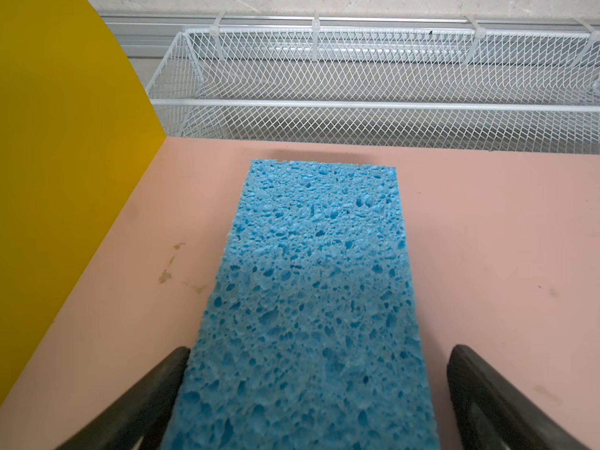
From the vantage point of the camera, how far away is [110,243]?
13.8 cm

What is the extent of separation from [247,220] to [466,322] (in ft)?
0.327

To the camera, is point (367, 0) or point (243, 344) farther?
point (367, 0)

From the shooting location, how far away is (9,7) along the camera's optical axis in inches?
3.75

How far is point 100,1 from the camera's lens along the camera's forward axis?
276mm

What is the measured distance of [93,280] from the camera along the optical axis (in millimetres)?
128

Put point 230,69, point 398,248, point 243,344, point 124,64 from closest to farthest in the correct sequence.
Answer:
point 243,344 < point 398,248 < point 124,64 < point 230,69

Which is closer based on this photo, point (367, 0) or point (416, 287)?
point (416, 287)

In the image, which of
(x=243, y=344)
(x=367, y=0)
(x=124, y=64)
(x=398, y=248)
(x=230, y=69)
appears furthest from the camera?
(x=230, y=69)

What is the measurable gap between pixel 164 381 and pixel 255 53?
27.4 cm

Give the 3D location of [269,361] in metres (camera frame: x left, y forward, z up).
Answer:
(0.009, 0.085, -0.038)

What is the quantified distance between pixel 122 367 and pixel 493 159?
21.1 centimetres

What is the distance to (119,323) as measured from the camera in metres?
0.117

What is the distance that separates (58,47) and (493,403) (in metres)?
0.186

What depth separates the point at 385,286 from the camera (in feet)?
0.326

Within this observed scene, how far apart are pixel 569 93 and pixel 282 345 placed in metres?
0.382

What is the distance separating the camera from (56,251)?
0.117 m

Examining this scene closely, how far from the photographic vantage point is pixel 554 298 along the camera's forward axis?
111mm

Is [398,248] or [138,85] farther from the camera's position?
[138,85]

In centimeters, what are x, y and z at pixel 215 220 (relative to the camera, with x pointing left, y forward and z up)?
(4.2, 14.3, 0.2)

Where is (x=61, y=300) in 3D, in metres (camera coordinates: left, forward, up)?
(0.096, 0.121, -0.028)

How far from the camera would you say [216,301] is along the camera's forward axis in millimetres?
99

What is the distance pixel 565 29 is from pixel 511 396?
335 millimetres
